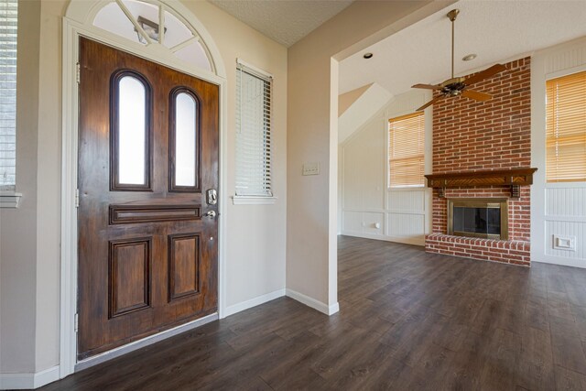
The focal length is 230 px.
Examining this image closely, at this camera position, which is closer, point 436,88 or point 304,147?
point 304,147

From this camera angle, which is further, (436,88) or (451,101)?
(451,101)

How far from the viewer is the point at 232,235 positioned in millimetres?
2248

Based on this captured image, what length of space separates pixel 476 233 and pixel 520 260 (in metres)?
0.76

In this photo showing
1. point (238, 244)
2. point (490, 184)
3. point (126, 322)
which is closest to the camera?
point (126, 322)

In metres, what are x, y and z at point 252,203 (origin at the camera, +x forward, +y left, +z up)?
(2.39, 0.43, -0.09)

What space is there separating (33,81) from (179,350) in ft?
6.53

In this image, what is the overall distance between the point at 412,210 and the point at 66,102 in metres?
5.82

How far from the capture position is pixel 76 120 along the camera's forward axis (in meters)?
1.46

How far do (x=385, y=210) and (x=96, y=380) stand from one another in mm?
5720

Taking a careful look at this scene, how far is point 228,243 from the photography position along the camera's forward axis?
222 centimetres

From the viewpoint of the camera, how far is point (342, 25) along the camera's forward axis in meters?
2.17

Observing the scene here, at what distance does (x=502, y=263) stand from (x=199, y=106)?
523 cm

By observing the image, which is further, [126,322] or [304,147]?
[304,147]

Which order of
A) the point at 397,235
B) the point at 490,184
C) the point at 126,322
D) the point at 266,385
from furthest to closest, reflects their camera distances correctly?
the point at 397,235 > the point at 490,184 > the point at 126,322 > the point at 266,385

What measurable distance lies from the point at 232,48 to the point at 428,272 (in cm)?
390

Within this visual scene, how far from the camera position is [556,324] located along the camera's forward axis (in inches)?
79.0

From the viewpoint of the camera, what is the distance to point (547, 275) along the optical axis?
3.29 meters

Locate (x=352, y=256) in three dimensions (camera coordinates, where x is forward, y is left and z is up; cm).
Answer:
(436, -113, -117)

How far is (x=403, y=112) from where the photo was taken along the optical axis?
5.47 metres

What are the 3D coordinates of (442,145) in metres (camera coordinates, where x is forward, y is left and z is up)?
(4.90, -3.21, 1.08)

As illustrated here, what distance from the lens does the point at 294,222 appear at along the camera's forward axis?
2.62 meters

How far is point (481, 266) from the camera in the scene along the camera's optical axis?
3.74m
